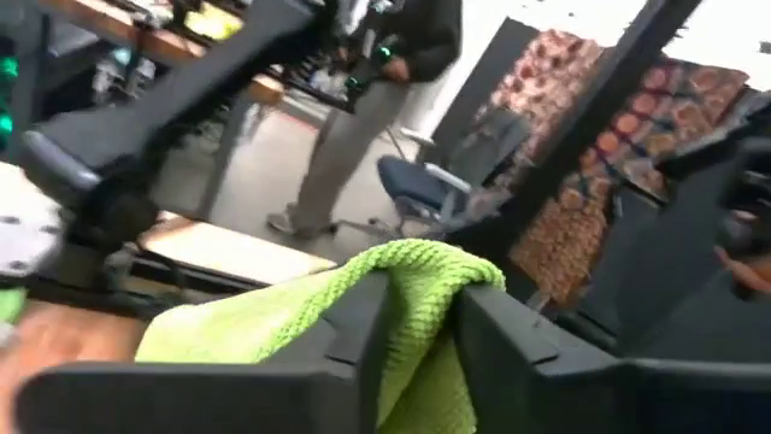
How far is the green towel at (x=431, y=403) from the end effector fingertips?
about 30 millimetres
